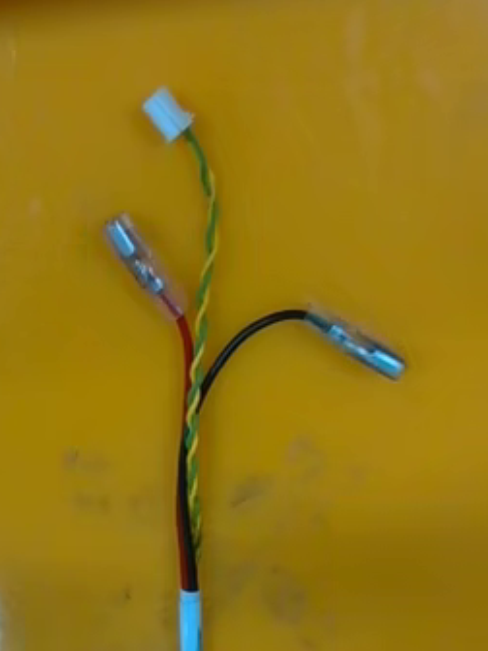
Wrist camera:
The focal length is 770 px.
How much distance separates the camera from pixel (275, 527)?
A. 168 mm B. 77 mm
A
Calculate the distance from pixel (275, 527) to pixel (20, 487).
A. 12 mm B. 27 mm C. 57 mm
C
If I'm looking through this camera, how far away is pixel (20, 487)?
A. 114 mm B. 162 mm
B
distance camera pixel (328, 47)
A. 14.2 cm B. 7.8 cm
A
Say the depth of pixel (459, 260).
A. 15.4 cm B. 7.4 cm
A
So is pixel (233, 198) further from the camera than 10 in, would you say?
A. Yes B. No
B
